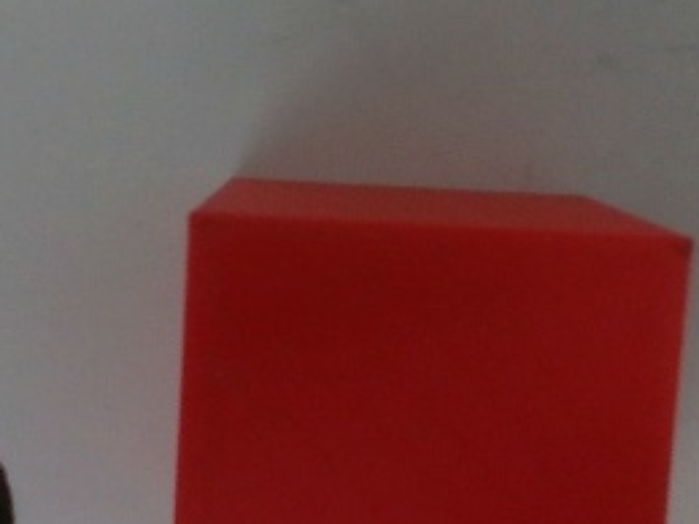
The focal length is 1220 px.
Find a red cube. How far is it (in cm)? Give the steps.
Pixel: (435, 330)
Opposite edges: (182, 436), (667, 461)
Apparent size = sqrt((667 - 182)^2 + (461 - 436)^2) = 486 px
Actual size: about 5.1 cm
Depth = focal length * actual size / apparent size = 1220 * 5.1 / 486 = 12.8 cm
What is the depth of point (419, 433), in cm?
12.7
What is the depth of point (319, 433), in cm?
12.7
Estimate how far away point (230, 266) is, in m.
0.125
